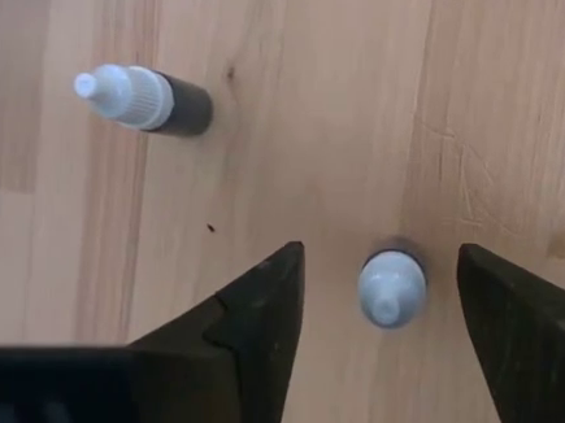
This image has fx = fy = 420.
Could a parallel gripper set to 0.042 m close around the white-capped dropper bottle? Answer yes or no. yes
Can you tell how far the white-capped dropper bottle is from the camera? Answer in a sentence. That's 0.095 m.
